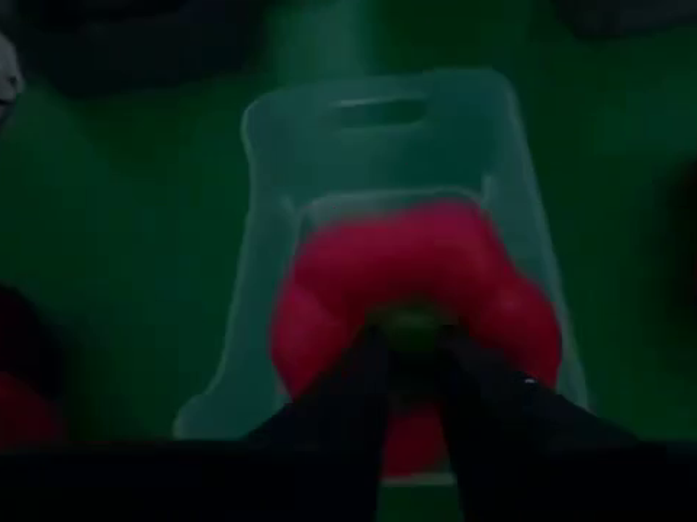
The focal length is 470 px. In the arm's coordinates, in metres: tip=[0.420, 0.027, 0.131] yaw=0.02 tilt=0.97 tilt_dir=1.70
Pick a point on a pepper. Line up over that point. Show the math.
Pepper: pixel (407, 283)
Going straight down, the gripper lands at: (413, 343)
Gap right in the picture: about -0.001 m
Gap up in the picture: about 0.013 m
Picture right, in the arm's axes = (cos(yaw), sin(yaw)) = (cos(0.02), sin(0.02)) = (1.000, 0.020)
Picture up, in the arm's axes = (-sin(yaw), cos(yaw)) = (-0.020, 1.000)
Move = gap right * picture right + gap up * picture up = -0.001 * (1.000, 0.020) + 0.013 * (-0.020, 1.000) = (-0.001, 0.013) m
New position = tip + move = (0.420, 0.027) + (-0.001, 0.013) = (0.419, 0.040) m
Distance to move = sqrt((-0.001)^2 + 0.013^2) = 0.013 m
Already lined up (within 0.02 m)? 0.013 < 0.02, so yes
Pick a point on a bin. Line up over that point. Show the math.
Bin: pixel (386, 145)
Going straight down, the gripper lands at: (413, 343)
Gap right in the picture: about -0.016 m
Gap up in the picture: about 0.169 m
Picture right, in the arm's axes = (cos(yaw), sin(yaw)) = (cos(0.02), sin(0.02)) = (1.000, 0.020)
Picture up, in the arm's axes = (-sin(yaw), cos(yaw)) = (-0.020, 1.000)
Move = gap right * picture right + gap up * picture up = -0.016 * (1.000, 0.020) + 0.169 * (-0.020, 1.000) = (-0.019, 0.169) m
New position = tip + move = (0.420, 0.027) + (-0.019, 0.169) = (0.401, 0.196) m
Distance to move = sqrt((-0.019)^2 + 0.169^2) = 0.170 m
Already lined up (within 0.02 m)? 0.170 >= 0.02, so no
